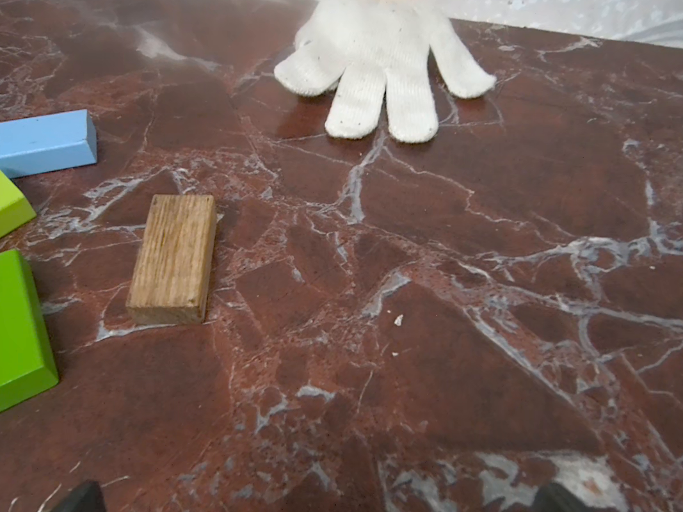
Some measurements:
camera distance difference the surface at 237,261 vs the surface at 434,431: 3.6 centimeters
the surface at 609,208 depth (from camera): 25.1 centimeters
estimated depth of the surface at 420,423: 17.1 centimeters
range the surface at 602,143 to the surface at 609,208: 5.7 centimeters
